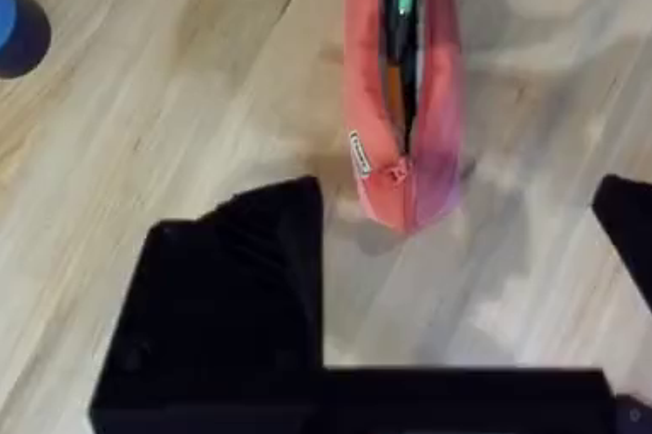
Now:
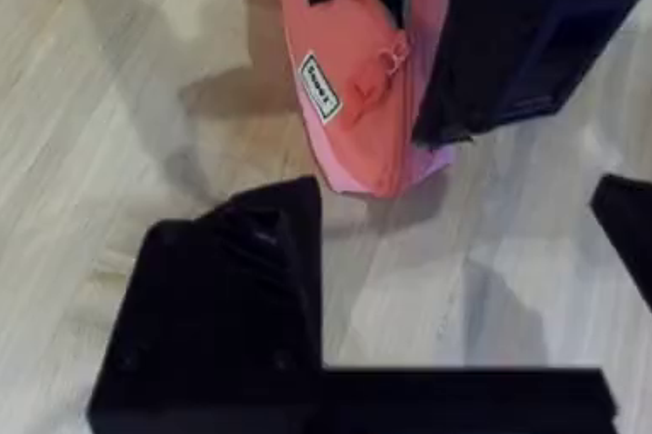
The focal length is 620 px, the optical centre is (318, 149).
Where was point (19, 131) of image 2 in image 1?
[161, 155]
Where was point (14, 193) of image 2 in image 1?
[159, 199]
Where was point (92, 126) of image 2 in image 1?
[208, 155]
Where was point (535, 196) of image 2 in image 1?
[518, 231]
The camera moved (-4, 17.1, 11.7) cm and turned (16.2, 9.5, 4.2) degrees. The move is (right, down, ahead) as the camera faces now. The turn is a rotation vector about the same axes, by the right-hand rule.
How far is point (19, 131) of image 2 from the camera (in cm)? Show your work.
Match in image 1: (161, 155)
Lens distortion: small
Without the rotation = (161, 155) rotated by (-16.2, -9.5, -4.2) degrees = (42, 359)
Shift in y = 359 - 131 = 228 px
Pixels from centre = 359 - 149 = 210 px
Depth = (focal length * move down - pixels from centre * move ahead) / shift = (620 * 17.1 - 210 * 11.7) / 228 = (10602 - 2457) / 228 = 8145 / 228 = 35.7 cm
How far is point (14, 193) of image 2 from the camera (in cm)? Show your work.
Match in image 1: (159, 199)
Lens distortion: small
Without the rotation = (159, 199) rotated by (-16.2, -9.5, -4.2) degrees = (38, 412)
Shift in y = 412 - 193 = 219 px
Pixels from centre = 412 - 149 = 263 px
Depth = (focal length * move down - pixels from centre * move ahead) / shift = (620 * 17.1 - 263 * 11.7) / 219 = (10602 - 3077.1) / 219 = 7524.9 / 219 = 34.4 cm
